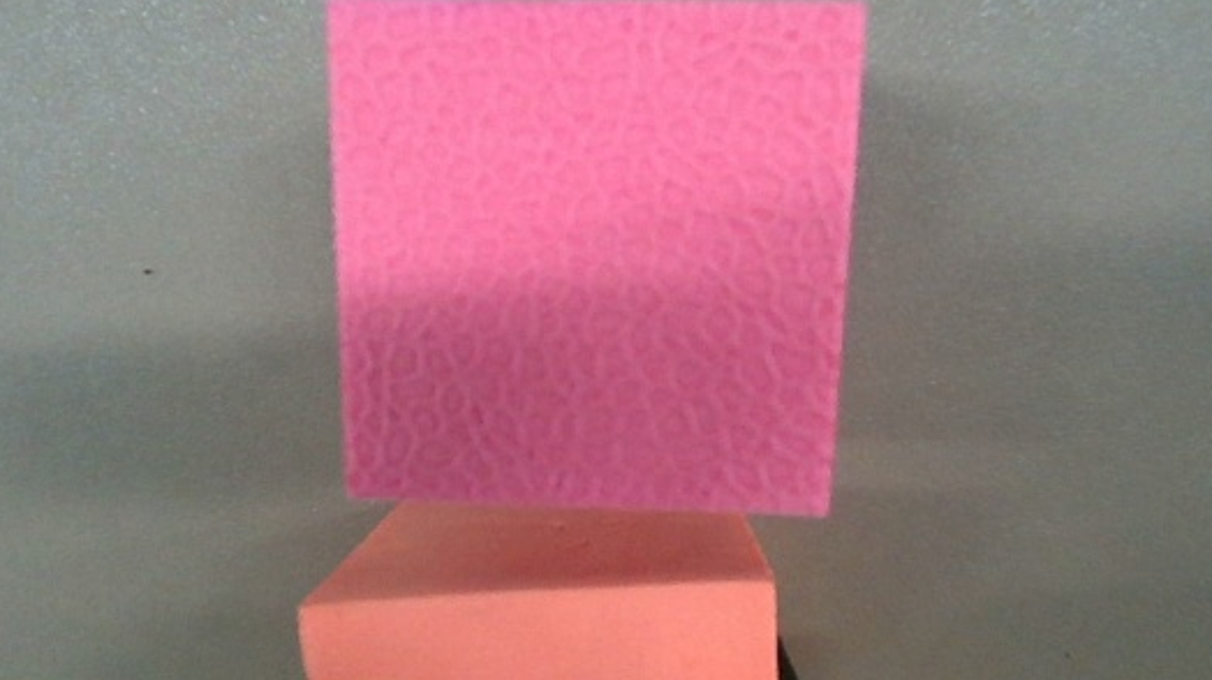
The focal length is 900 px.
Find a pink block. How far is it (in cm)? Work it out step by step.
Pixel: (595, 193)
Opposite edges: (338, 251), (844, 257)
Span in the image = sqrt((844 - 338)**2 + (257 - 251)**2) = 506 px
Physical span ~ 5.7 cm
Depth = focal length * physical span / span in the image = 900 * 5.7 / 506 = 10.1 cm
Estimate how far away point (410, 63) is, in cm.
9.7
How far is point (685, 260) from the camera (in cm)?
10.0
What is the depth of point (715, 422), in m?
0.104
